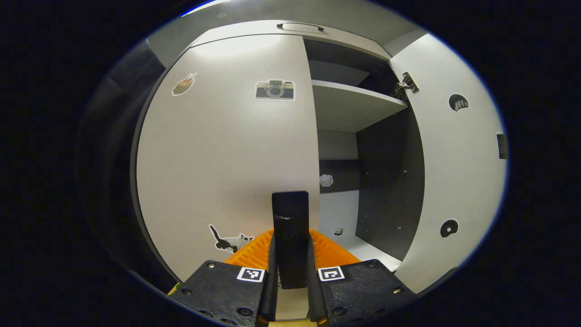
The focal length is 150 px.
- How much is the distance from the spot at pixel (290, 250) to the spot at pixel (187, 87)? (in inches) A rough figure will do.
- 10 inches
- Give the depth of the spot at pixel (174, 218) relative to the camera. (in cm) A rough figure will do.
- 13 centimeters
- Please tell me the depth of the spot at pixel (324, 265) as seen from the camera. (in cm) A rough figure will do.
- 7 centimeters
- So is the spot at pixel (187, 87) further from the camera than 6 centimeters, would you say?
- yep
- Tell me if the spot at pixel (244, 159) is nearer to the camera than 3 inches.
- nope
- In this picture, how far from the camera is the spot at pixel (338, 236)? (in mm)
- 474 millimeters
